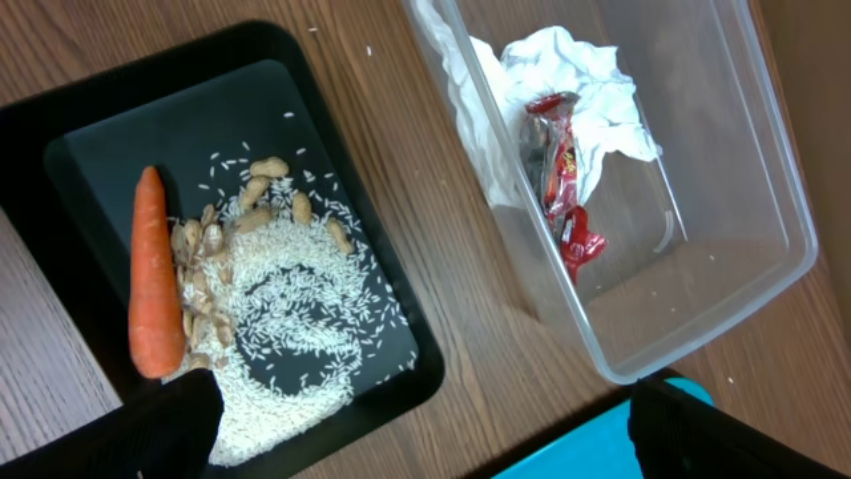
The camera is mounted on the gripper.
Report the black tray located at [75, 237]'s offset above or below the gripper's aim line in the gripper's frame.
1.8 inches down
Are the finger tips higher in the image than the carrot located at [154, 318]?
No
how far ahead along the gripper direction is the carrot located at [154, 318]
5.8 inches
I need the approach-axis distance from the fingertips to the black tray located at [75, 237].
6.9 inches
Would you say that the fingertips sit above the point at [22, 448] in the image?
Yes
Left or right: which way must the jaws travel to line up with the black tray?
Left
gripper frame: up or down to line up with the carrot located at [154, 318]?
Down
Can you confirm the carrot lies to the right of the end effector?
No
